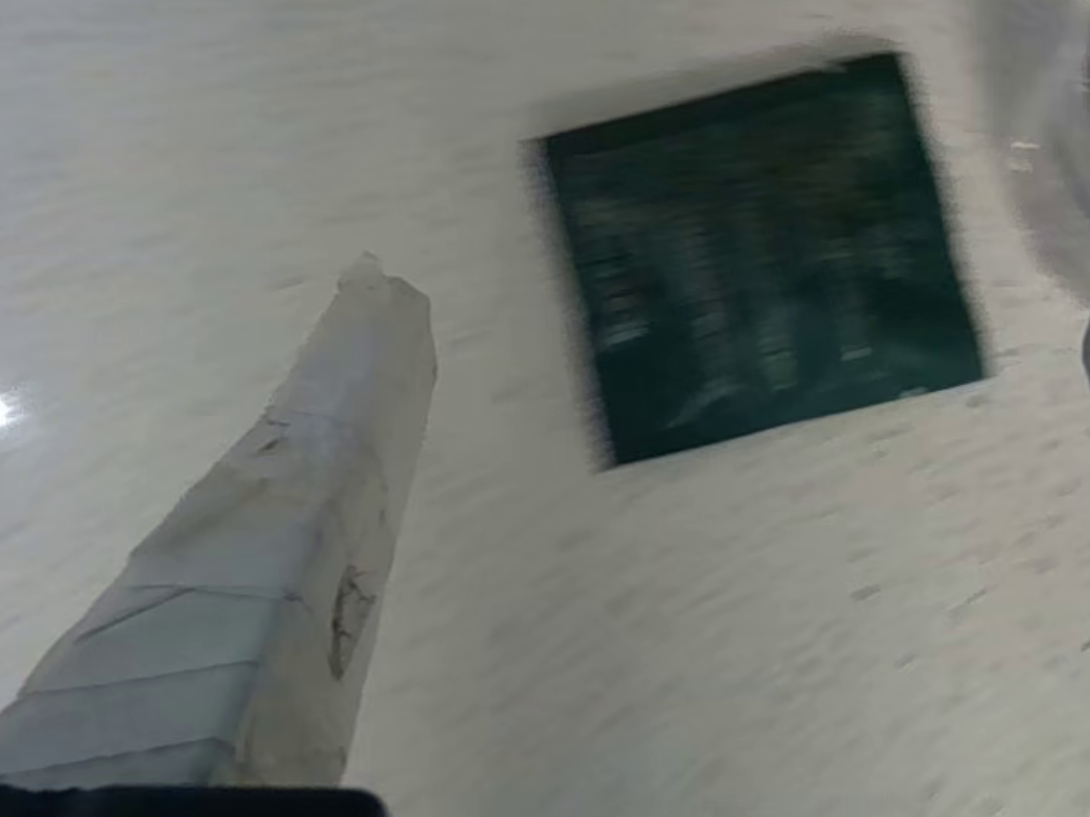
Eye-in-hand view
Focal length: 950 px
<question>How far should the jaws open to grab the green sachet at column 760, row 252? (in millimeters) Digits only.</question>
<answer>82</answer>
<question>Depth estimate for the green sachet at column 760, row 252, please. (in millimeters) Digits only.</question>
<answer>205</answer>
